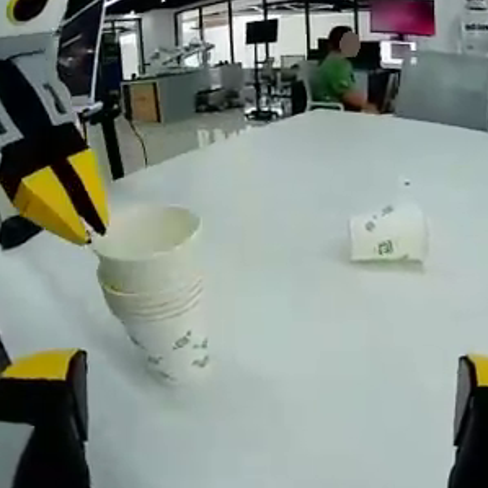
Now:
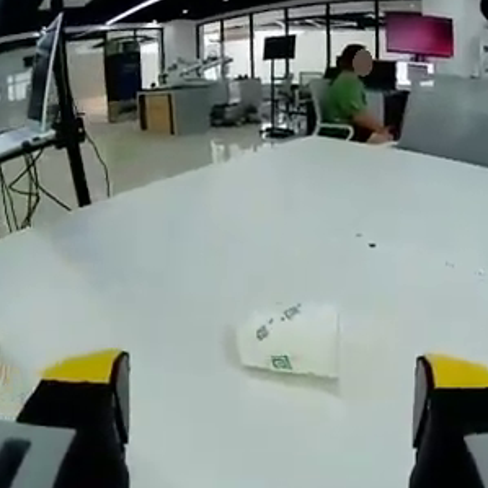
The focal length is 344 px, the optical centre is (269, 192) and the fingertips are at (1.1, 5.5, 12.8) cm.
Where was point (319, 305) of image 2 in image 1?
[406, 204]
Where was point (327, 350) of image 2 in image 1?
[419, 235]
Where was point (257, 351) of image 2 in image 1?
[367, 241]
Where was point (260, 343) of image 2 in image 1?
[369, 234]
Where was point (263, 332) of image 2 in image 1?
[371, 225]
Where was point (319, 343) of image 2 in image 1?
[413, 229]
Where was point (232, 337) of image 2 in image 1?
[339, 239]
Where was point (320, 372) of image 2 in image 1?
[414, 256]
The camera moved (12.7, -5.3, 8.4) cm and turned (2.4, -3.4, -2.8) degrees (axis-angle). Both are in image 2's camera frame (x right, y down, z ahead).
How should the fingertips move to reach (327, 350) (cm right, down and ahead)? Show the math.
In image 1: (419, 235)
Lens distortion: too large to triangulate
Estimated depth ~ 23.1 cm
Right of the camera ~ 4.2 cm
Down from the camera ~ 11.6 cm
Offset = (right, down, depth) - fingertips = (4.2, 11.6, 23.1) - (1.1, 5.5, 12.8) = (3.1, 6.1, 10.3) cm
Would the fingertips close on that exact spot? no
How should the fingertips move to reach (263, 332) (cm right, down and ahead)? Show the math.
In image 1: (371, 225)
Lens distortion: small
With the camera's turn undone = (371, 225) rotated by (-2.4, 3.4, 2.8) degrees = (392, 246)
Disparity in x = 392 - 263 = 129 px
Pixels from centre = 392 - 269 = 123 px
Depth = (focal length * move right - pixels from centre * move ahead) / disparity = (344 * 12.7 - 123 * 8.4) / 129 = (4368.8 - 1033.2) / 129 = 3335.6 / 129 = 25.9 cm
Right of the camera ~ -0.5 cm
Down from the camera ~ 11.2 cm
Offset = (right, down, depth) - fingertips = (-0.5, 11.2, 25.9) - (1.1, 5.5, 12.8) = (-1.6, 5.7, 13.1) cm
Would the fingertips close on that exact spot? no
